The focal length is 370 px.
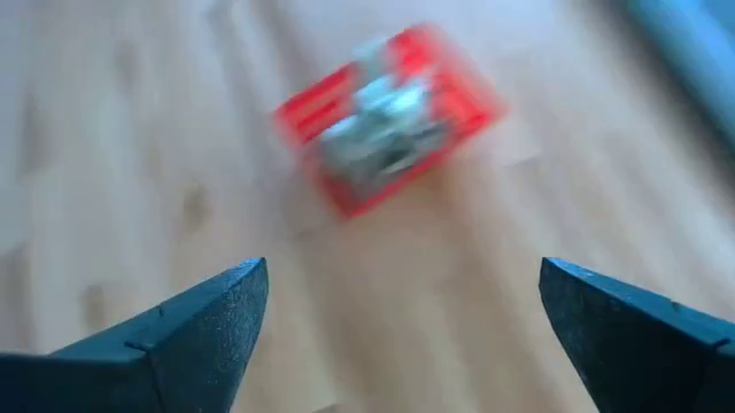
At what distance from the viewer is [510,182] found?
0.327 meters

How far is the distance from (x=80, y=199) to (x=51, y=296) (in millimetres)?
86

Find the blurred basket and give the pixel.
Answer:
[385, 115]

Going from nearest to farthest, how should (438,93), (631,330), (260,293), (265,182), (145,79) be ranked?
(631,330), (260,293), (438,93), (265,182), (145,79)

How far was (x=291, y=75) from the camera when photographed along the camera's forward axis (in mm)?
361

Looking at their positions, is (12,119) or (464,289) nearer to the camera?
(464,289)

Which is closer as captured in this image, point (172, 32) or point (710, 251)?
point (710, 251)

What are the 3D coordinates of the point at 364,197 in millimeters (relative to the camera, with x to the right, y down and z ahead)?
(-5, -8, 307)

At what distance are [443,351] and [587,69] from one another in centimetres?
29.6

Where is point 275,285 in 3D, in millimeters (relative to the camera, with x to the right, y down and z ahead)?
(-79, 64, 308)

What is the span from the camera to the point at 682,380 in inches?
2.50

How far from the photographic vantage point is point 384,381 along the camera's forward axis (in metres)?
0.287

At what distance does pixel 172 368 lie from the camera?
64mm

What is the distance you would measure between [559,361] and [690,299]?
4.77 inches

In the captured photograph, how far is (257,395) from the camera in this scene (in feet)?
0.940

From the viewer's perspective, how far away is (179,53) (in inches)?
14.55

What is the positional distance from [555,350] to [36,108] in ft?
1.694

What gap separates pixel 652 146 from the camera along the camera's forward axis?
1.095 feet
